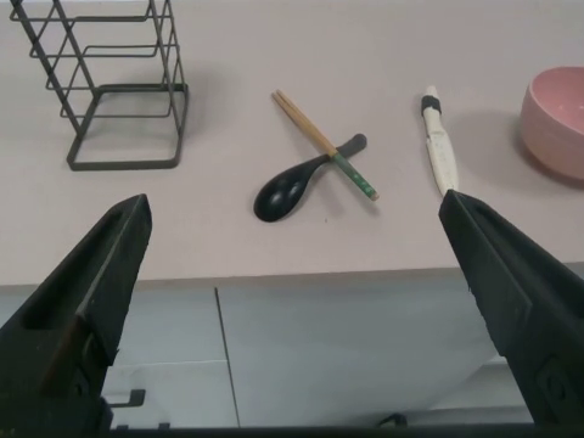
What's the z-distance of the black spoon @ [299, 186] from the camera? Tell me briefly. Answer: Close to 14.4 inches.
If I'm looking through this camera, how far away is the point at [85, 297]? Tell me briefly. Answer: Depth: 3.2 inches.
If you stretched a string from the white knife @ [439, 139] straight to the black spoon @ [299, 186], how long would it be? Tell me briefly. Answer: Estimated: 7.5 inches.
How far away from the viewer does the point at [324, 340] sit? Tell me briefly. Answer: 19.1 inches from the camera.
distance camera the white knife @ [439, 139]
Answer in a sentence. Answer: Its depth is about 17.9 inches.
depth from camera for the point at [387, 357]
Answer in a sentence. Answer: The depth is 22.4 inches.
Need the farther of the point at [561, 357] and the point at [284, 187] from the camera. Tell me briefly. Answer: The point at [284, 187], by depth.
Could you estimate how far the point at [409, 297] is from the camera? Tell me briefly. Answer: About 16.3 inches from the camera.
